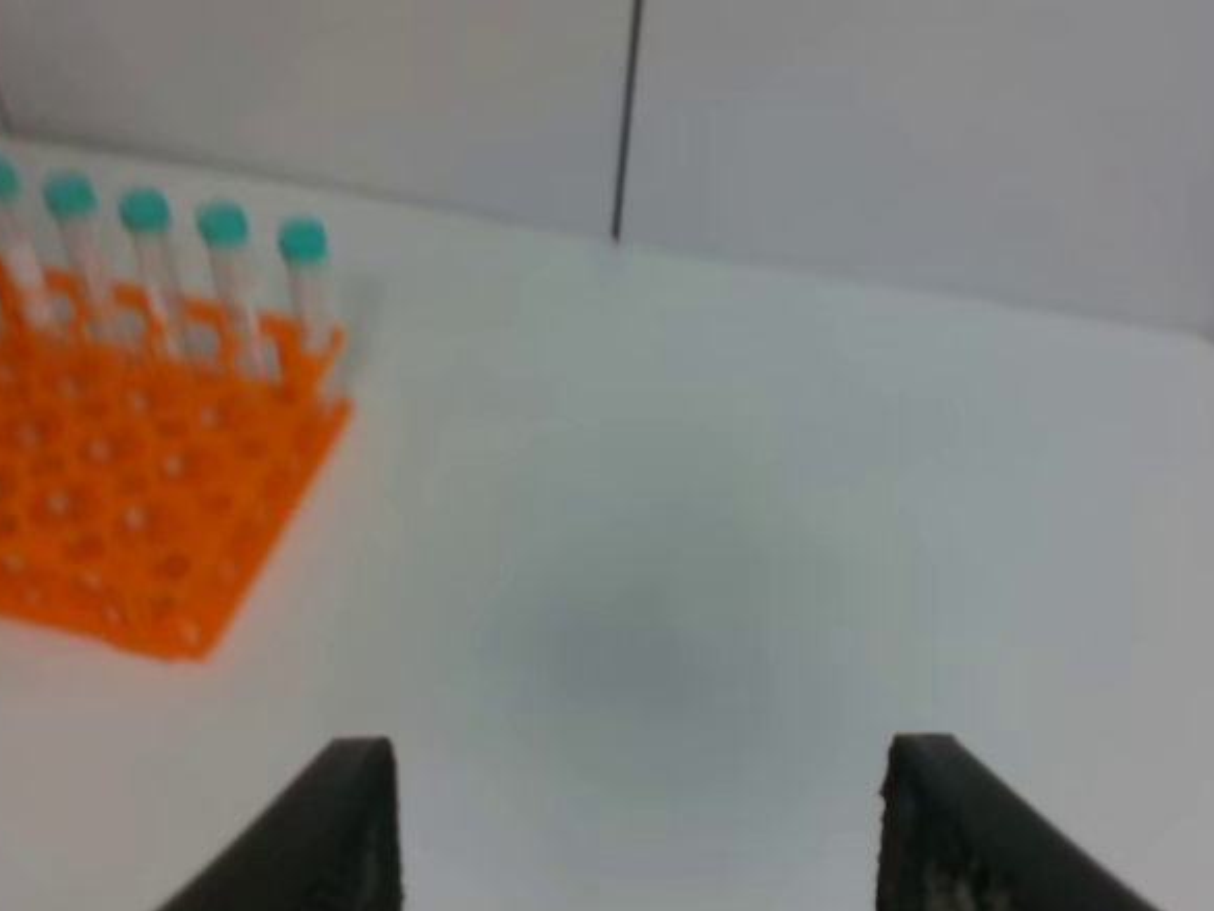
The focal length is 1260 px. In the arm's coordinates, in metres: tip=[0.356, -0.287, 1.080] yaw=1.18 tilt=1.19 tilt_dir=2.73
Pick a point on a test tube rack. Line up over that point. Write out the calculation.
Test tube rack: pixel (102, 499)
Where the gripper would land: below the image
Gap right in the image ≈ -0.179 m
Gap up in the image ≈ 0.308 m
Image right, in the arm's axes = (cos(yaw), sin(yaw)) = (cos(1.18), sin(1.18)) = (0.381, 0.925)
Image up, in the arm's axes = (-sin(yaw), cos(yaw)) = (-0.925, 0.381)
Move = gap right × image right + gap up × image up = -0.179 × (0.381, 0.925) + 0.308 × (-0.925, 0.381) = (-0.353, -0.048) m
Goal = tip + move = (0.356, -0.287) + (-0.353, -0.048) = (0.003, -0.335) m
Length of the move = √((-0.353)² + (-0.048)²) = 0.356 m
Already lined up (within 0.02 m)? 0.356 ≥ 0.02, so no
